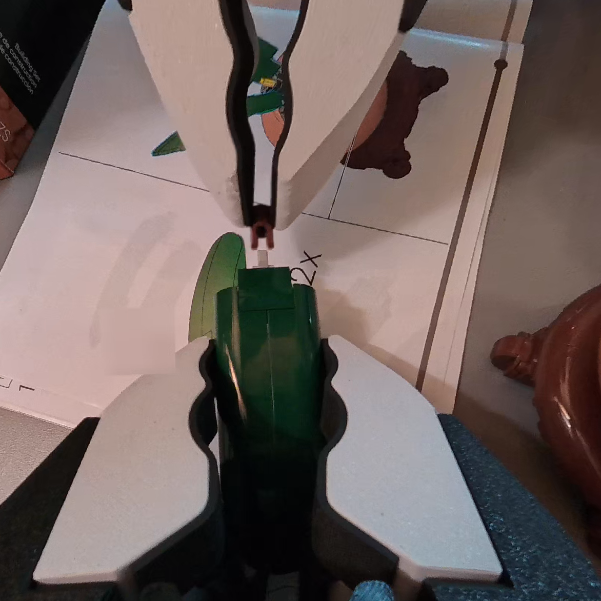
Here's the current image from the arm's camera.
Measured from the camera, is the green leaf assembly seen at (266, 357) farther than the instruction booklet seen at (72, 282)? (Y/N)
N
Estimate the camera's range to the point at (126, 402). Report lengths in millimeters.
92
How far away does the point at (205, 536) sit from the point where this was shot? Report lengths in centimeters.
6.4
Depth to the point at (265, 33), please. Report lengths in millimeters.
207
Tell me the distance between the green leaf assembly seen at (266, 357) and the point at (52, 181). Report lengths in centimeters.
13.4
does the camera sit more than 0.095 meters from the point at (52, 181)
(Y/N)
Y
